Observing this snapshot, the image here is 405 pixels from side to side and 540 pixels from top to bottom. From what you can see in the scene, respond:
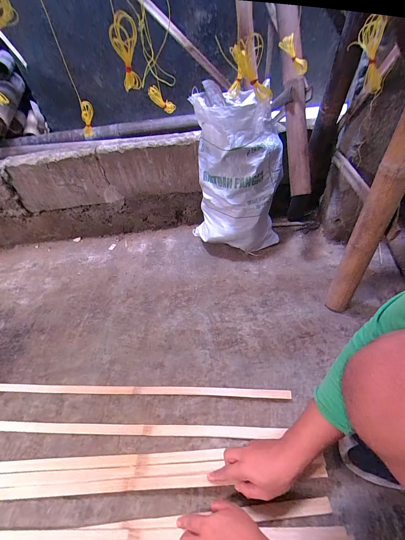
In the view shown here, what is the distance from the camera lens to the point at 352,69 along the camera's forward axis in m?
0.746

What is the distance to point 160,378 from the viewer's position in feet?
2.155

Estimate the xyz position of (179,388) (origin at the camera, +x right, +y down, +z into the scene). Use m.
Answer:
(-0.056, 0.292, 0.632)

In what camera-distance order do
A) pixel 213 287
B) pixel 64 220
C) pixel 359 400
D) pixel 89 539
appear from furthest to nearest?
pixel 64 220, pixel 213 287, pixel 89 539, pixel 359 400

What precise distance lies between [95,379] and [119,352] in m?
0.090

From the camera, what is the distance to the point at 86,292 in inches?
34.63

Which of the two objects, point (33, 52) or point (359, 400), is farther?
point (33, 52)

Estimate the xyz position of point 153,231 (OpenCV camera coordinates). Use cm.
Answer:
(-20.5, -16.0, 105.6)

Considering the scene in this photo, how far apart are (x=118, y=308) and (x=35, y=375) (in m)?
0.278

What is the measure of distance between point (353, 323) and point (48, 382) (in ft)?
2.751

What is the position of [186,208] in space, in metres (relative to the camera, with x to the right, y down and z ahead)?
(-0.063, -0.243, 1.012)

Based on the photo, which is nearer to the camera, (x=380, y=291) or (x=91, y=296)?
(x=380, y=291)

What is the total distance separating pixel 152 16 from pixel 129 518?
46.62 inches

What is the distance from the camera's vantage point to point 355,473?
19.05 inches

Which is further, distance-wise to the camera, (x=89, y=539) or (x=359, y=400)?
(x=89, y=539)

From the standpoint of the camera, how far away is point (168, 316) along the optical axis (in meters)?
0.782

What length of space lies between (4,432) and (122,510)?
1.153ft

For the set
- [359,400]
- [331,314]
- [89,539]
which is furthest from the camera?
[331,314]

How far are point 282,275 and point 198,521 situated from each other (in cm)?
64.6

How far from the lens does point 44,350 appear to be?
750 millimetres

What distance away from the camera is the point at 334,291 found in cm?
68.3

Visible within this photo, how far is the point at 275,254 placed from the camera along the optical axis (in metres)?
0.919

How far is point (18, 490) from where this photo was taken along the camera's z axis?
53.4 centimetres
